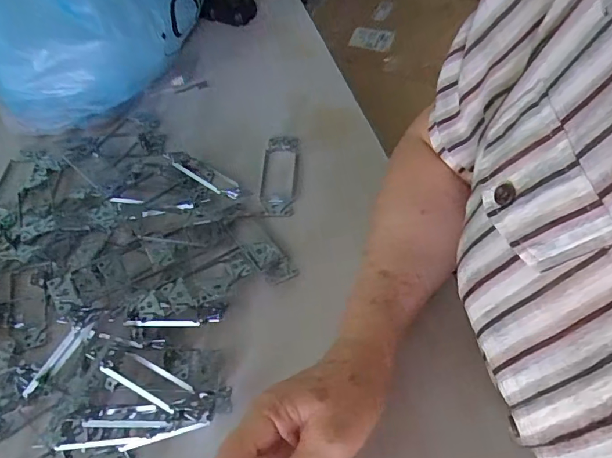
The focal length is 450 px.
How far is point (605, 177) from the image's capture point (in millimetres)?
218

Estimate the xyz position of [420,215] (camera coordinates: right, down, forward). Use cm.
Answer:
(9.5, -1.1, 37.6)

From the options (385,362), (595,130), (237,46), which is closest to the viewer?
(595,130)

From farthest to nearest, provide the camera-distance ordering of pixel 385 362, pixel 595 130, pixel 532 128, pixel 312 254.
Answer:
pixel 312 254
pixel 385 362
pixel 532 128
pixel 595 130

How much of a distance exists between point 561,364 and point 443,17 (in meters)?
1.19

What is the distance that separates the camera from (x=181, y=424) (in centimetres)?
34.5

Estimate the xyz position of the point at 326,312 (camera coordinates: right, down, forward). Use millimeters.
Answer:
(19, 76, 412)

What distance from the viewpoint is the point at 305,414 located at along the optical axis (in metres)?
0.28

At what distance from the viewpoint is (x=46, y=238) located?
455 millimetres

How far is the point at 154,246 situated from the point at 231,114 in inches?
9.35

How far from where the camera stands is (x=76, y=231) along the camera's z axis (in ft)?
1.51

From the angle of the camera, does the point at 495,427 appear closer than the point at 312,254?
Yes

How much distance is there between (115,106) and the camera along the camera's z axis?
0.54 metres

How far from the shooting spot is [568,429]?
23.0 cm

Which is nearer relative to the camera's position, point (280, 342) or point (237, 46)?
point (280, 342)

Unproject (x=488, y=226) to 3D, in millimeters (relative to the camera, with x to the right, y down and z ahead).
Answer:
(111, -2, 273)

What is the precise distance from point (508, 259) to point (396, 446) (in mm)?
178

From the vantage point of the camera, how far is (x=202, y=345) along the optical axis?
394 millimetres

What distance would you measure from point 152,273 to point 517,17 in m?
0.36

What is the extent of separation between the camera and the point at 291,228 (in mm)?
459

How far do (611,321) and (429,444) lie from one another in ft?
0.58

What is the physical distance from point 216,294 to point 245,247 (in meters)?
0.06

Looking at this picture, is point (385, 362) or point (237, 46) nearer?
point (385, 362)
